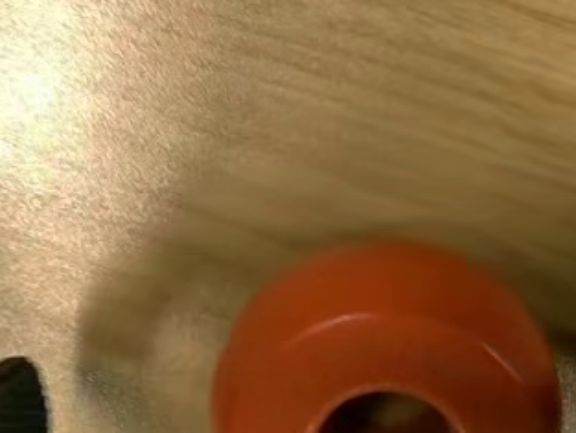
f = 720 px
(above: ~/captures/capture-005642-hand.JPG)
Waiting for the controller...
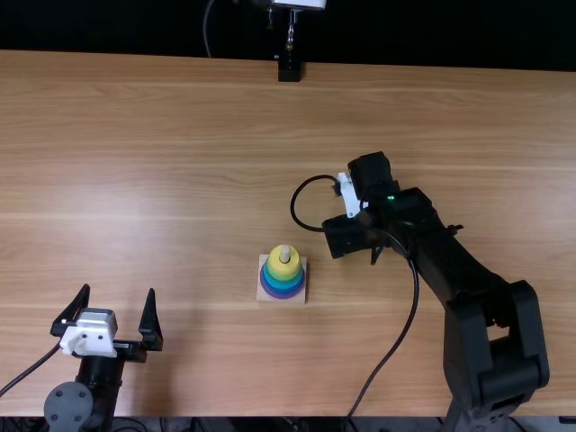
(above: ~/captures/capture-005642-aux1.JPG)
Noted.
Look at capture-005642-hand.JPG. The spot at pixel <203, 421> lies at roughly 11.0 cm from the camera.
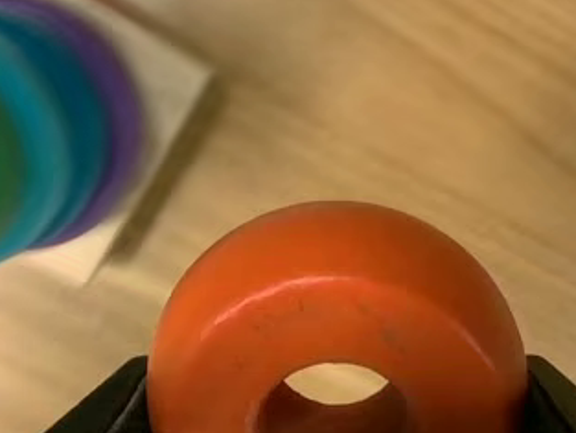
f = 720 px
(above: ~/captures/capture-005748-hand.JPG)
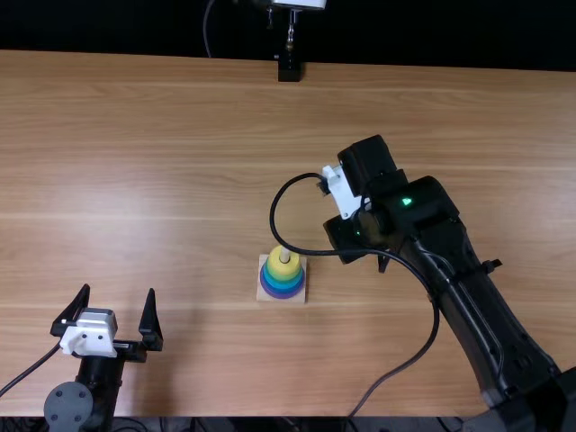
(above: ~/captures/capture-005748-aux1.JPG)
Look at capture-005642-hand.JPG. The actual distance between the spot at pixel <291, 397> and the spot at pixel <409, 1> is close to 4.9 cm.
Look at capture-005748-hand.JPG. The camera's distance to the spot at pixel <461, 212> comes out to 24.5 cm.
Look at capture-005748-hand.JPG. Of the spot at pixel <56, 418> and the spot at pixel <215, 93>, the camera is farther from the spot at pixel <215, 93>.
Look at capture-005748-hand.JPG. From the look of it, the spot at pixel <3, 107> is 15.7 cm from the camera.
